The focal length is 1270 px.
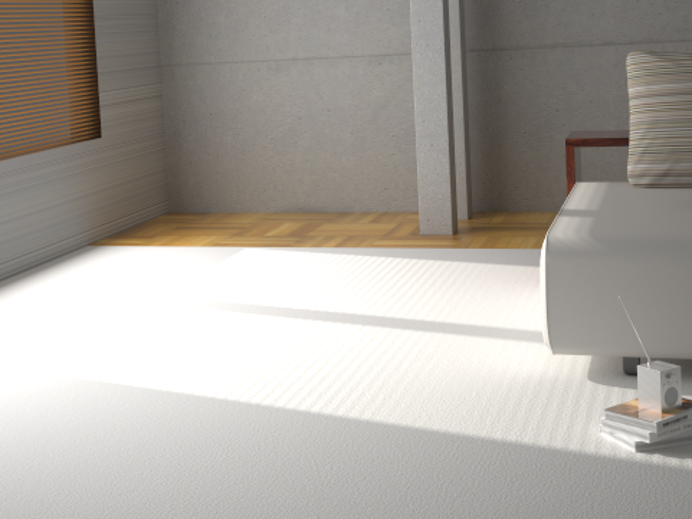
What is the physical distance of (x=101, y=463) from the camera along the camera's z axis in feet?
13.1

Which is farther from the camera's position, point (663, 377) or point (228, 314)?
point (228, 314)

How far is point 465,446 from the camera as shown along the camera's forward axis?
161 inches

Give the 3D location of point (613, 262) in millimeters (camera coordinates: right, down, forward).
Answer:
(936, 3, 4637)

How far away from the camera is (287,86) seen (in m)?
8.94

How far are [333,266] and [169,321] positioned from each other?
1400mm

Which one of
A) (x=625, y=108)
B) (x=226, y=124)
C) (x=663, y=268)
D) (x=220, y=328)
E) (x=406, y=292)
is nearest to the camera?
(x=663, y=268)

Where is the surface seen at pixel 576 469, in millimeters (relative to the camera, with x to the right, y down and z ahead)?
(658, 600, 3860)

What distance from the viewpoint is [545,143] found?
8584 mm

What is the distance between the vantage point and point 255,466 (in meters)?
3.94

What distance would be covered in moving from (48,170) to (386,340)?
9.73 feet

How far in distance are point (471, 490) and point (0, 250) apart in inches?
158

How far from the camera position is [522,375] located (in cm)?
483

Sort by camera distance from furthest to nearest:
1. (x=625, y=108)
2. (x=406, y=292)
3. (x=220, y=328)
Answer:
(x=625, y=108), (x=406, y=292), (x=220, y=328)

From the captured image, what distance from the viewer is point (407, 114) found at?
8769 millimetres

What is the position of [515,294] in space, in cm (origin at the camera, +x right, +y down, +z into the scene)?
(80, 16, 620)

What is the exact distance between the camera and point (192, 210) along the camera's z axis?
30.5 ft

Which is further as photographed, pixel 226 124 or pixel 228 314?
pixel 226 124

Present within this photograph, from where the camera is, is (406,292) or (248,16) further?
(248,16)

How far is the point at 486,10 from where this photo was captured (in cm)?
851

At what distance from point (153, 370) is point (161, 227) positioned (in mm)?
3679

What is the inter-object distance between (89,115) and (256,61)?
1273 mm

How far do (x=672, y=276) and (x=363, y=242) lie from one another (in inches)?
131
